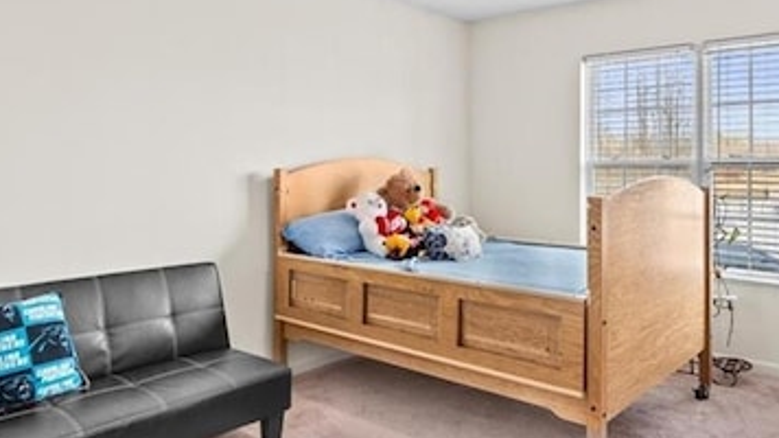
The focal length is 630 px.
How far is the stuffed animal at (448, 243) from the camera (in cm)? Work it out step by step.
Edges: (421, 242), (483, 242)
Actual size ≈ 32.2 cm
Size in the image = 483 - 421 = 62 px
Distance from the camera = focal length · actual size / size in the image = 630 · 32.2 / 62 = 327.2 cm
